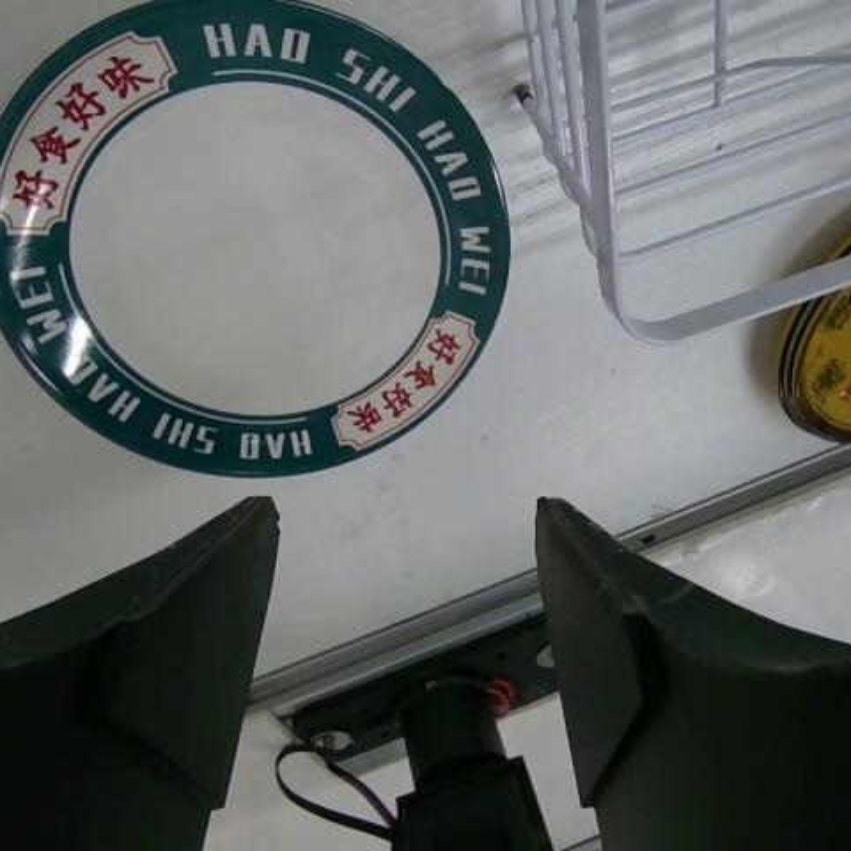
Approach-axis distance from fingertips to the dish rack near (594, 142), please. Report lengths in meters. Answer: About 0.057 meters
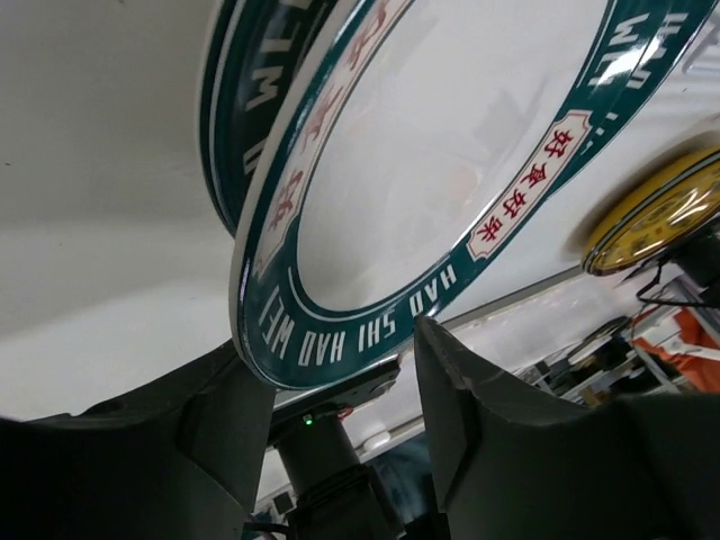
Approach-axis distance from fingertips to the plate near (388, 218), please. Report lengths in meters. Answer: About 0.051 meters
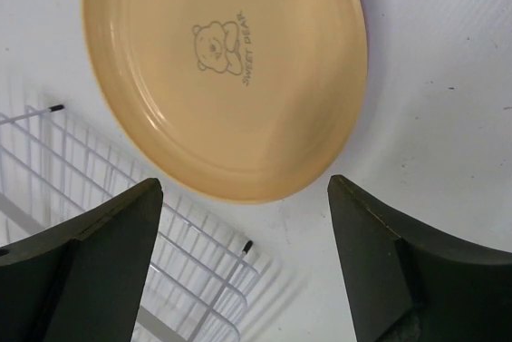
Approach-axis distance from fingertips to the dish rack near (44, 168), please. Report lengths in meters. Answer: About 0.169 meters
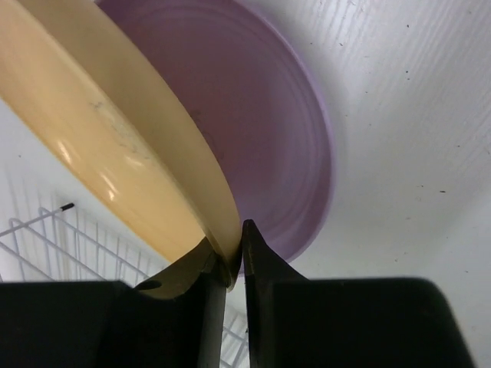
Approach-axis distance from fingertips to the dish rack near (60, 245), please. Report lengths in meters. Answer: About 0.115 meters
